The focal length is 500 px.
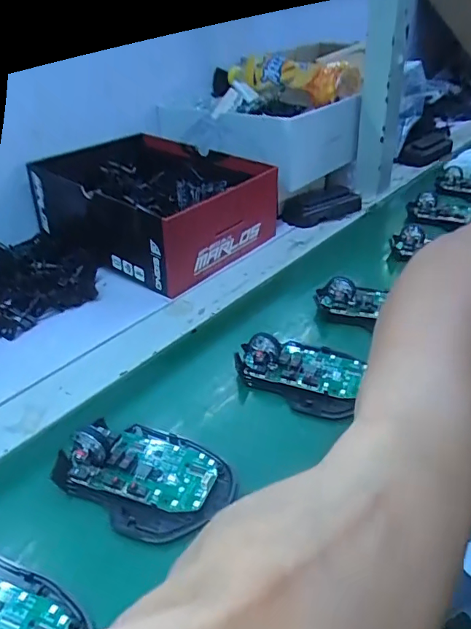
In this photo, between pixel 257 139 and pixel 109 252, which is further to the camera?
pixel 257 139

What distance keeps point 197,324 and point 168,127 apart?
0.392m

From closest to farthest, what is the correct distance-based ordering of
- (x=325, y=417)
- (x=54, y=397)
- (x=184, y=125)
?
1. (x=325, y=417)
2. (x=54, y=397)
3. (x=184, y=125)

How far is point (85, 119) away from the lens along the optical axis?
81.8 centimetres

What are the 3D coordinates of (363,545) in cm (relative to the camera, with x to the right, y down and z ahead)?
(3.8, 6.8, 14.6)

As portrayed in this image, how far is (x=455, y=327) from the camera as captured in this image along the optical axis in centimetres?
24.0

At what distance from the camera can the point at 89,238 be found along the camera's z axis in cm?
55.8

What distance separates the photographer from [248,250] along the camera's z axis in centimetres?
58.6

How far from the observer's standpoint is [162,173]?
0.657 m

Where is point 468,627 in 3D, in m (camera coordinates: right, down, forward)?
(0.099, 0.133, 0.212)

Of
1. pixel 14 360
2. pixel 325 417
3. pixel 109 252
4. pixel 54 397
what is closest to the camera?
pixel 325 417

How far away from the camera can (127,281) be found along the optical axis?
0.550 metres

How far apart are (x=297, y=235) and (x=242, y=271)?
110 millimetres

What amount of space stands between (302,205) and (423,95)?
623 mm

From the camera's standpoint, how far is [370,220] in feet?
2.171

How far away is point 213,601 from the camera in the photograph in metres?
0.130

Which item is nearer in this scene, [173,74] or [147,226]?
[147,226]

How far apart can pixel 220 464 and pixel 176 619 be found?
0.195 meters

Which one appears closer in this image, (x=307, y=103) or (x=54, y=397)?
(x=54, y=397)

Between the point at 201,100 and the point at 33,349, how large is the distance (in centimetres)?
45.7

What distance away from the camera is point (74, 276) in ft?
1.732

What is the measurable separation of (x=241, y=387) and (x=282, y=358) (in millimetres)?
40

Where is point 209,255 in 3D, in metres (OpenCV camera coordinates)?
(-0.028, -0.064, 0.534)
